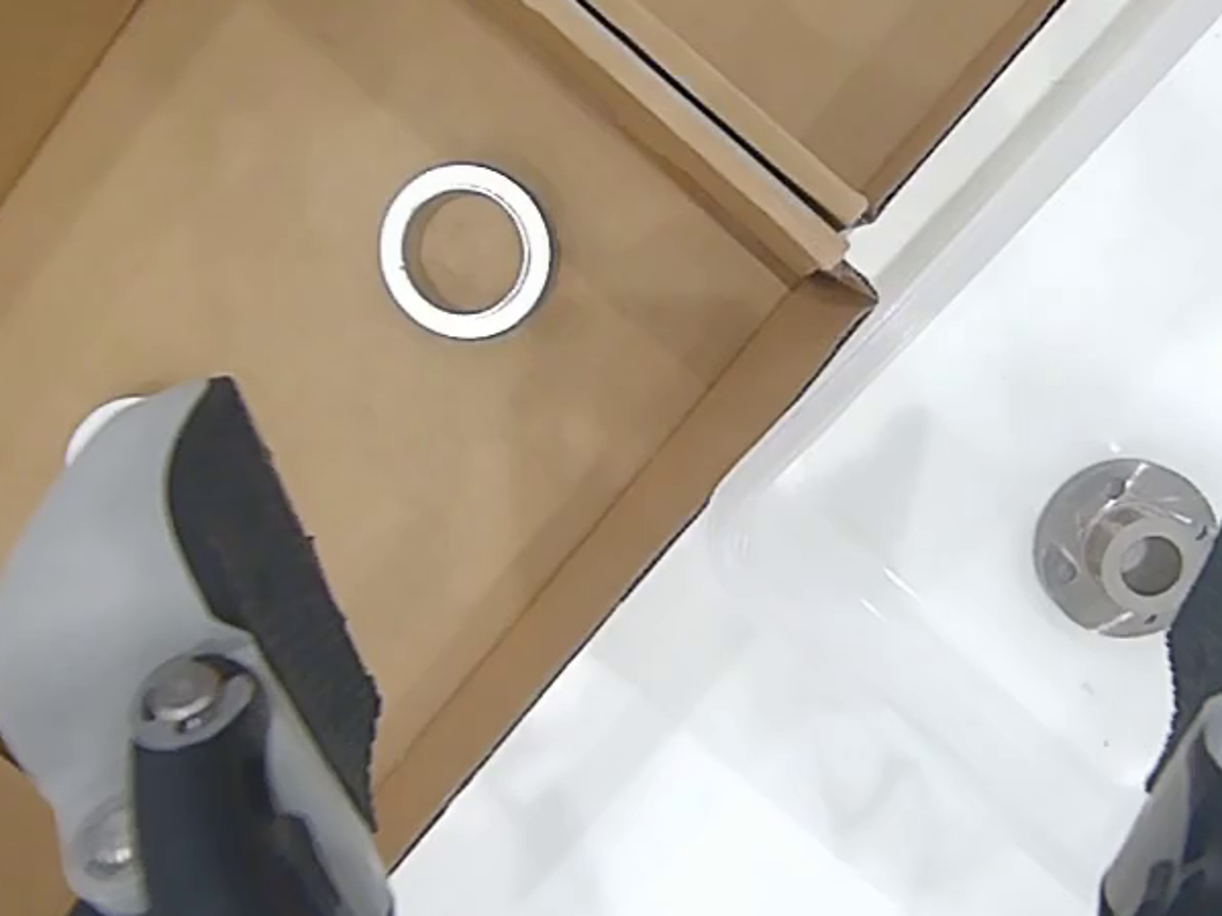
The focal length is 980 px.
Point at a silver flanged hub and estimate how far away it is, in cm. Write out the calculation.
Pixel: (1118, 553)
Endpoints: (1075, 622), (1162, 468)
Span in pixels = √((1162 − 1075)² + (622 − 468)²) = 177 px
True span ≈ 5.4 cm
Distance from the camera = focal length × true span ÷ span in pixels = 980 × 5.4 ÷ 177 = 29.9 cm
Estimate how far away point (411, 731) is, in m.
0.313
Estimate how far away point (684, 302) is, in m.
0.294
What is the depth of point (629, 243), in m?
0.291
